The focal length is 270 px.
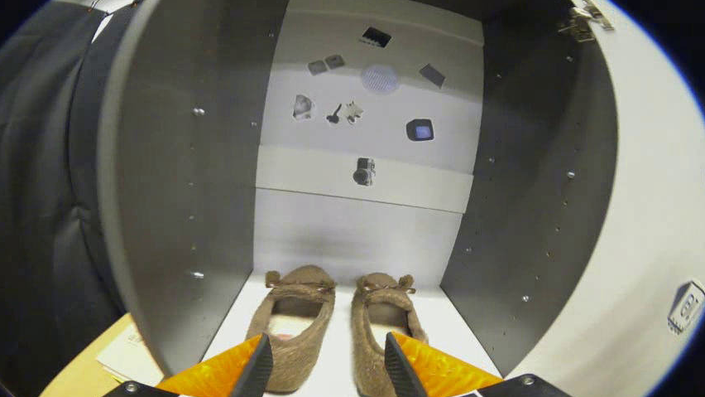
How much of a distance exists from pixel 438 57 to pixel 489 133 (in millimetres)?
166

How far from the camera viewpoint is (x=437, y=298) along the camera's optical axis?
1.336 ft

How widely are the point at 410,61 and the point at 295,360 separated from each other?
1.549ft

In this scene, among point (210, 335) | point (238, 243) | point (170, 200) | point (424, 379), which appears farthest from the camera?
point (238, 243)

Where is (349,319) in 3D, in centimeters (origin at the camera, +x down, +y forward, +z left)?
(18.1, 32.3, 0.1)

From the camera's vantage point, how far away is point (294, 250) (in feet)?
1.371

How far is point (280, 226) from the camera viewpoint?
406 millimetres

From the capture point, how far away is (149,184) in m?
0.135

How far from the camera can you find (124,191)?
11.1 centimetres

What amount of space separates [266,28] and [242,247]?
0.353 meters

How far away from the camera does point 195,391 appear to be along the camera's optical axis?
0.208ft

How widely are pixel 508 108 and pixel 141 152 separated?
1.348 feet

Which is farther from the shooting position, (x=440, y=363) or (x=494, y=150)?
(x=494, y=150)

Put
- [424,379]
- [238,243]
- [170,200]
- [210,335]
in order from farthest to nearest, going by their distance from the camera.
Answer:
1. [238,243]
2. [210,335]
3. [170,200]
4. [424,379]

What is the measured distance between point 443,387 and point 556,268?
0.205 meters

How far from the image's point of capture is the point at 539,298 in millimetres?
208

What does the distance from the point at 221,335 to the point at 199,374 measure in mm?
200

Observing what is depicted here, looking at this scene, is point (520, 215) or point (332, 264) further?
point (332, 264)

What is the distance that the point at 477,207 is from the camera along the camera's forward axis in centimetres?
38.6

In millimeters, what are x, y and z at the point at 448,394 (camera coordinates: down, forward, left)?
(79, 69, -38)

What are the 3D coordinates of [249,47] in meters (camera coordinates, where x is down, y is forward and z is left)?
(-0.203, 0.249, 0.111)

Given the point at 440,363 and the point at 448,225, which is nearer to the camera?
the point at 440,363

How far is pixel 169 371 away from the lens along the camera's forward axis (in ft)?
0.457
